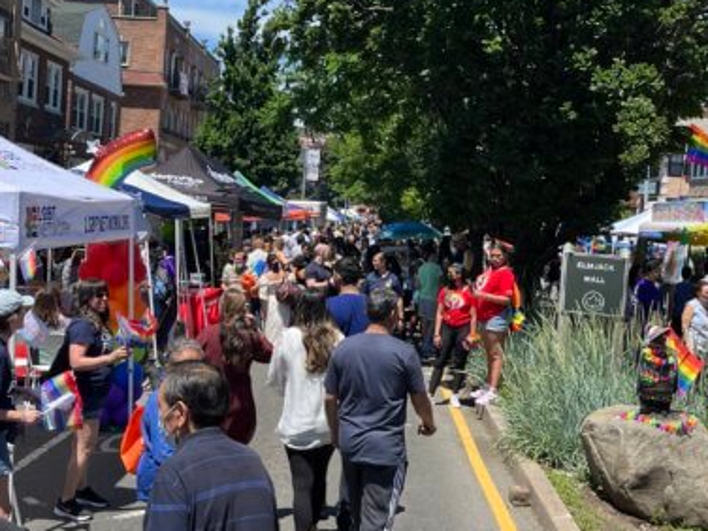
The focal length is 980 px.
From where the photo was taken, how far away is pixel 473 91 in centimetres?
1488

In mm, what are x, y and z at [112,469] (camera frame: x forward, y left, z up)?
(8645, 2137, -1797)

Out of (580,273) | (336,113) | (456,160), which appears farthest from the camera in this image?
(336,113)

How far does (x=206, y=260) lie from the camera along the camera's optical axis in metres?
30.1

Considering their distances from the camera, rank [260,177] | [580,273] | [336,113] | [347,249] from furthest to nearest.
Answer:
[260,177] → [347,249] → [336,113] → [580,273]

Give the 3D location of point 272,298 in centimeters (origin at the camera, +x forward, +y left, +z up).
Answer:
(1400, 118, -47)

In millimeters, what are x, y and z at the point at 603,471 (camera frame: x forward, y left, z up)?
(7481, -1826, -1508)

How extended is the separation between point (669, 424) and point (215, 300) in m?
6.89

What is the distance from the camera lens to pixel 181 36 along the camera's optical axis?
197ft

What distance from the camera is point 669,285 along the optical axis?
1725cm

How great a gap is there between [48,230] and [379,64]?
7.87 metres

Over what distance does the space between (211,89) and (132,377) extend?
38700mm

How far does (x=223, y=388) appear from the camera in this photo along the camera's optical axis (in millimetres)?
3451

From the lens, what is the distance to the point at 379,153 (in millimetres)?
32111

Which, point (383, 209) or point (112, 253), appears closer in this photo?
point (112, 253)

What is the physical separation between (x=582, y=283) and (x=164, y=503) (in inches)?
403

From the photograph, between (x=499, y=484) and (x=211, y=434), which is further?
(x=499, y=484)

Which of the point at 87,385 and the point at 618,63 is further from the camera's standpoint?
the point at 618,63

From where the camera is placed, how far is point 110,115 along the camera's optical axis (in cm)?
4380

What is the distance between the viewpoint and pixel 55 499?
25.5 feet

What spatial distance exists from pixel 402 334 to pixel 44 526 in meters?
10.7

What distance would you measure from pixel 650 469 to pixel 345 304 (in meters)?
2.81

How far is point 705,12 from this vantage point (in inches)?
580
